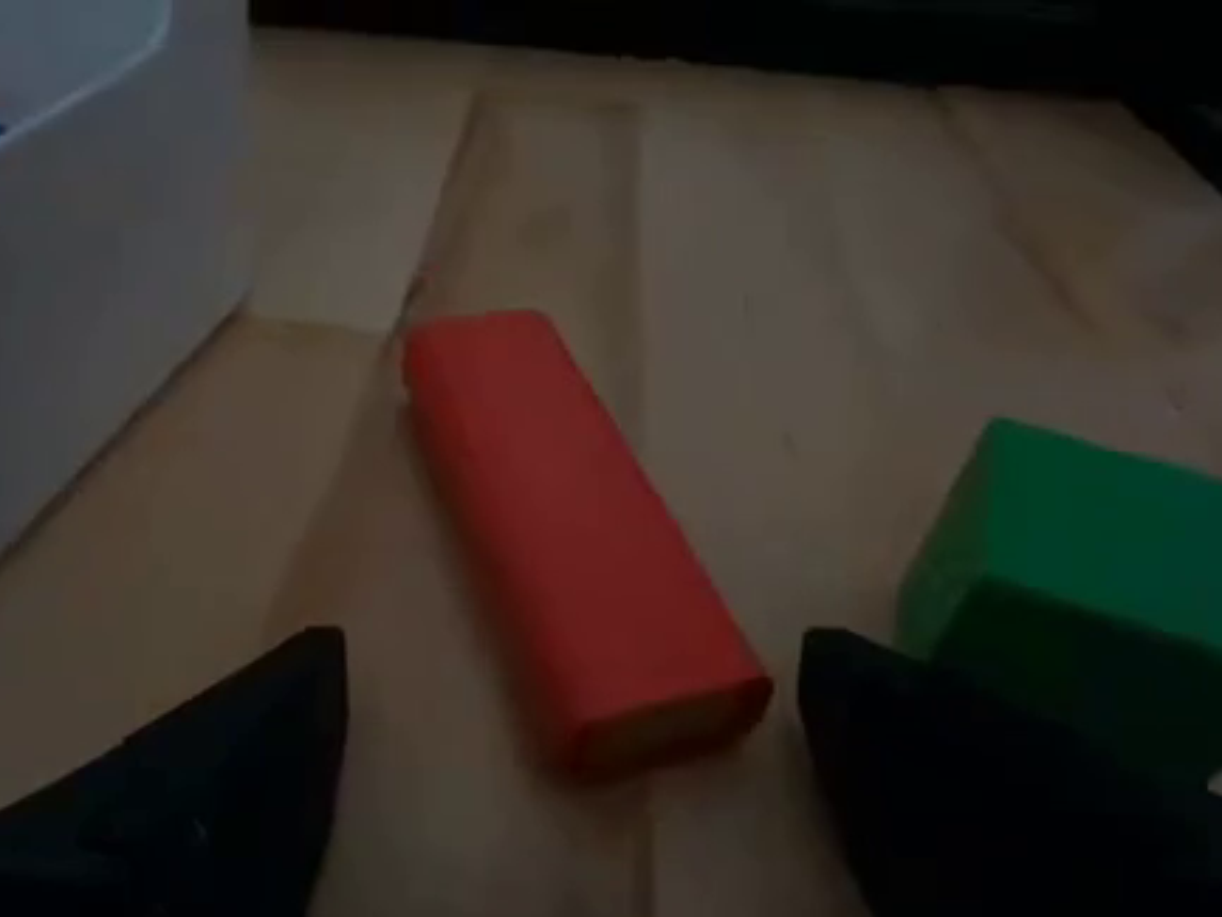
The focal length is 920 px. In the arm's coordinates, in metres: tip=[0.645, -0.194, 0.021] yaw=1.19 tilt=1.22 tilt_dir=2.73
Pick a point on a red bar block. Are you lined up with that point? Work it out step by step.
Red bar block: at (644, 689)
Going straight down, the gripper lands at: (575, 675)
Error right in the image ≈ 0.006 m
Error up in the image ≈ -0.009 m
Image right, in the arm's axes = (cos(yaw), sin(yaw)) = (cos(1.19), sin(1.19)) = (0.372, 0.928)
Image up, in the arm's axes = (-sin(yaw), cos(yaw)) = (-0.928, 0.372)
Move = error right · image right + error up · image up = 0.006 · (0.372, 0.928) + (-0.009) · (-0.928, 0.372) = (0.011, 0.002) m
New position = tip + move = (0.645, -0.194) + (0.011, 0.002) = (0.656, -0.192) m
Distance to move = √(0.011² + 0.002²) = 0.011 m
Lined up (within 0.02 m)? 0.011 < 0.02, so yes
